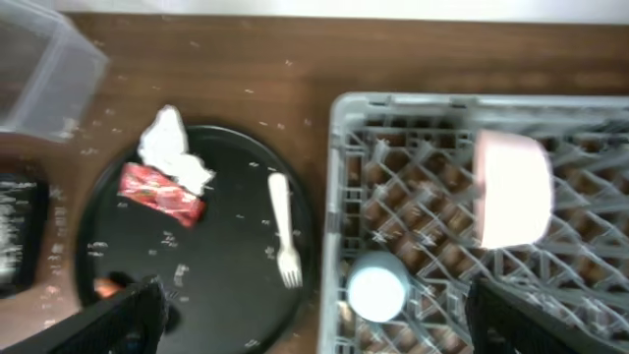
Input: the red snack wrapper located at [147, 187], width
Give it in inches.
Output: 1.9 in wide.
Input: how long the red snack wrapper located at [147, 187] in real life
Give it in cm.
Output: That's around 13.7 cm.
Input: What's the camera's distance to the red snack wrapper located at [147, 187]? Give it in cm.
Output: Depth: 47.9 cm.
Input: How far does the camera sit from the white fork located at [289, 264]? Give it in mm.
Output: Approximately 434 mm.
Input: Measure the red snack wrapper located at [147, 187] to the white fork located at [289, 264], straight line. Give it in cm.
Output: About 24.4 cm, straight-line.
